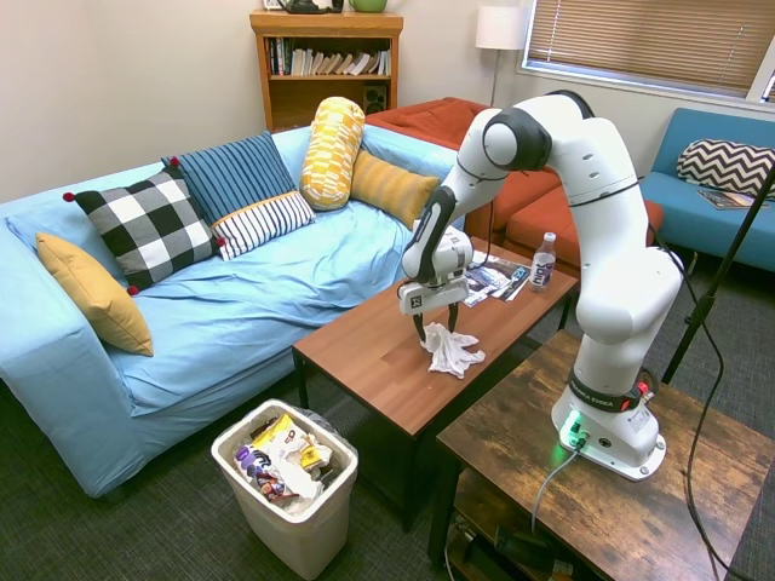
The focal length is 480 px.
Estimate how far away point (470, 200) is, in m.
0.977
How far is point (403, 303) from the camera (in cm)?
125.1
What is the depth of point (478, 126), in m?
0.903
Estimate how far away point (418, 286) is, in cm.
125.7
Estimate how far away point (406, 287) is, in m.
1.253
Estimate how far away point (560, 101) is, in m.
0.812
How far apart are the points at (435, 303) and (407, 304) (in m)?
0.083
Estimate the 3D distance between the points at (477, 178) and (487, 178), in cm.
1.9
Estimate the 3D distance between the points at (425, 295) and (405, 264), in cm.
17.6
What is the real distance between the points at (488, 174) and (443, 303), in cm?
44.7
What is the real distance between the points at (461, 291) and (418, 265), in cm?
26.2
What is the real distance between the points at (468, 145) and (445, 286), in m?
0.439
